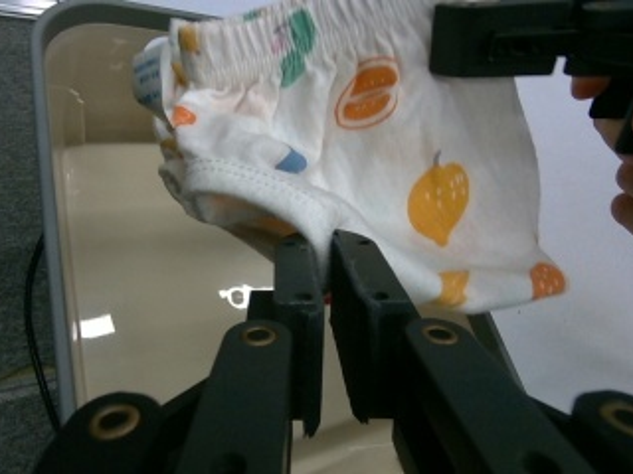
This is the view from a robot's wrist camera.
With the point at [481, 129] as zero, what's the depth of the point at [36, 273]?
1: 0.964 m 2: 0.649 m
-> 2: 0.649 m
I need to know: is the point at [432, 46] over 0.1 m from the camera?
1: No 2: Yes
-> 2: Yes
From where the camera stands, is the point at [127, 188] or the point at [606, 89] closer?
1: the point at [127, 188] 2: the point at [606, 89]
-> 2: the point at [606, 89]
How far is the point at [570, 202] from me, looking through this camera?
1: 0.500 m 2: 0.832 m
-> 1: 0.500 m
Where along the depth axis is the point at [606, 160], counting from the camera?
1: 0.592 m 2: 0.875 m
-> 1: 0.592 m
